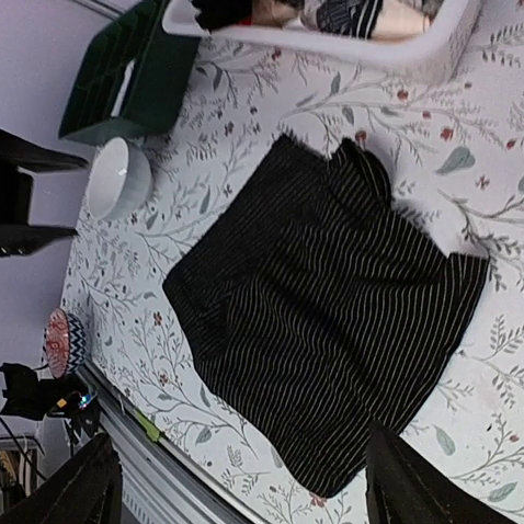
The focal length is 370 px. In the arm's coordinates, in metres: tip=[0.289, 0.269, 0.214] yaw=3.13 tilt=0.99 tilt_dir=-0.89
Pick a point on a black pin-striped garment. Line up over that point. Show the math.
Black pin-striped garment: pixel (325, 315)
Spot straight below the gripper: (434, 383)
Error right in the picture ≈ -0.085 m
Error up in the picture ≈ 0.059 m
Picture right, in the arm's axes = (cos(yaw), sin(yaw)) = (cos(3.13), sin(3.13)) = (-1.000, 0.012)
Picture up, in the arm's axes = (-sin(yaw), cos(yaw)) = (-0.012, -1.000)
Move = error right * picture right + error up * picture up = -0.085 * (-1.000, 0.012) + 0.059 * (-0.012, -1.000) = (0.084, -0.060) m
Target = tip + move = (0.289, 0.269) + (0.084, -0.060) = (0.373, 0.209) m
Length of the move = sqrt(0.084^2 + (-0.060)^2) = 0.103 m
Lined up before the move (within 0.02 m)? 0.103 >= 0.02, so no
